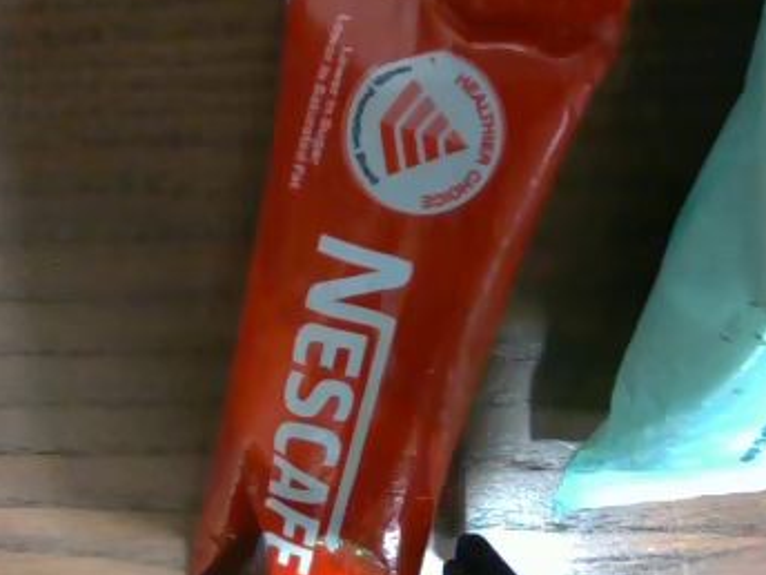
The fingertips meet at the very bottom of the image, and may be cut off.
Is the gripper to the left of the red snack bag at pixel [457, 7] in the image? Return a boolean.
true

